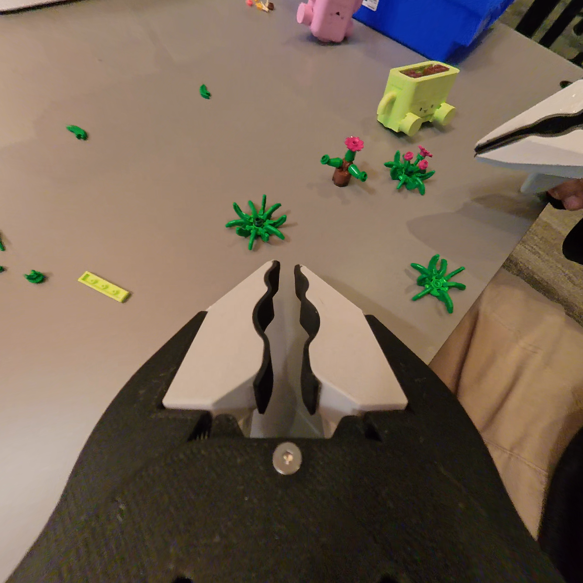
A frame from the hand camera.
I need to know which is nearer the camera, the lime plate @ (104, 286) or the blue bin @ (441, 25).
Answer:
The lime plate
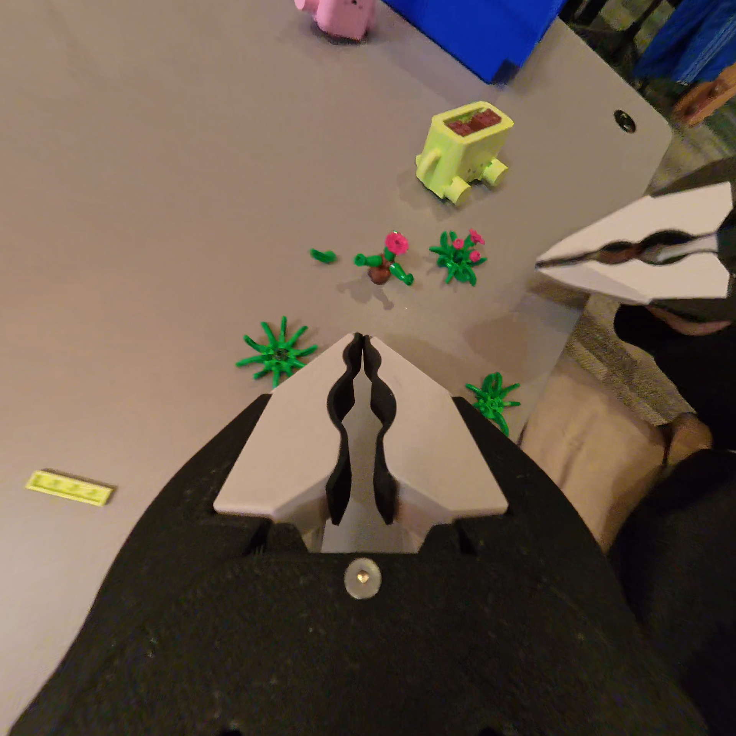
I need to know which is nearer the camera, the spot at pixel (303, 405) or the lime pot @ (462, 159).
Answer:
The spot at pixel (303, 405)
